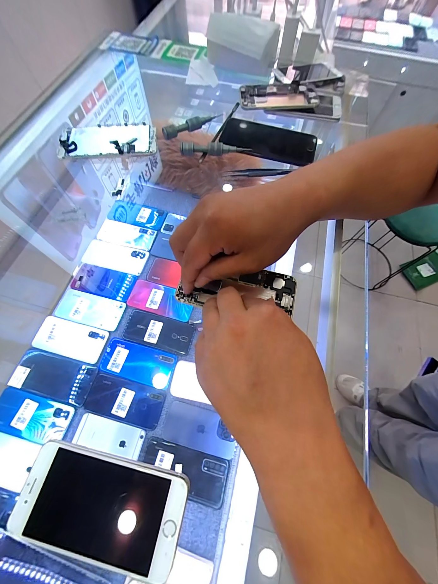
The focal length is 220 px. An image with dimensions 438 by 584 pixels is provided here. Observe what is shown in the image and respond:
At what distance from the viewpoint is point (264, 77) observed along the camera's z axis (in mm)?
475

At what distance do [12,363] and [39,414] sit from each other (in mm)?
132

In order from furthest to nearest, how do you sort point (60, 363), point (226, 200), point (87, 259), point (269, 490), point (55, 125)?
point (55, 125)
point (87, 259)
point (60, 363)
point (226, 200)
point (269, 490)

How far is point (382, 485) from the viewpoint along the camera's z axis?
972 millimetres

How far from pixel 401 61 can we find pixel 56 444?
189.8cm

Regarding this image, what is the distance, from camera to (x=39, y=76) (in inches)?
45.95

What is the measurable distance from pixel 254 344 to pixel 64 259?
184.8 centimetres

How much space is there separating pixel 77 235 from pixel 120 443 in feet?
5.495

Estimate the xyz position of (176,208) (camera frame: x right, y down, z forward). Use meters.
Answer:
(-0.125, -0.248, 0.648)

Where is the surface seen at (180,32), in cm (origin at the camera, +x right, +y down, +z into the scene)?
(-30.8, -208.5, 175.0)

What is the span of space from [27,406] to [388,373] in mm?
1451

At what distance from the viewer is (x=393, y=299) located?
48.91 inches

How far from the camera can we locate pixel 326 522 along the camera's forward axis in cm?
11.5

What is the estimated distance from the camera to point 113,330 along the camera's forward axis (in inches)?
20.17

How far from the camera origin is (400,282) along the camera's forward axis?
1253 millimetres

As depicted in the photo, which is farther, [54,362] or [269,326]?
[54,362]

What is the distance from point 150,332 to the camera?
50.7 cm

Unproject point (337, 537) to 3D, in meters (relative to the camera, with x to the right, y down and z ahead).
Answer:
(0.061, 0.127, 0.113)

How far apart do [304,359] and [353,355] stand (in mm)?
1189

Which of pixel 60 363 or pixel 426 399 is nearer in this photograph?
pixel 60 363

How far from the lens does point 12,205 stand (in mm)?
1174

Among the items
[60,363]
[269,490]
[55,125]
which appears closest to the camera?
[269,490]

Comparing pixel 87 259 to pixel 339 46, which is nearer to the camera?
pixel 87 259
